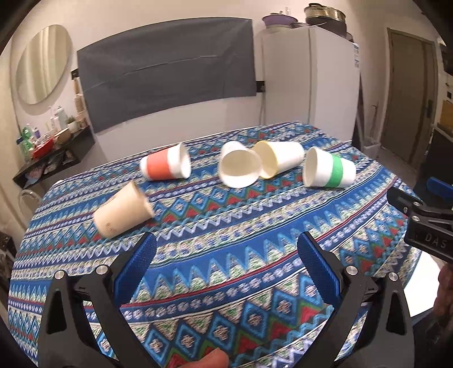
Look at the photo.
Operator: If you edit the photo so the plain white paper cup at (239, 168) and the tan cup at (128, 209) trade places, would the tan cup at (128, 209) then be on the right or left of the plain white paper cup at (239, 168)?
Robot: right
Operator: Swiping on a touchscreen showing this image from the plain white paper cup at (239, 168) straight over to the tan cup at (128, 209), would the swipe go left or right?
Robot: left
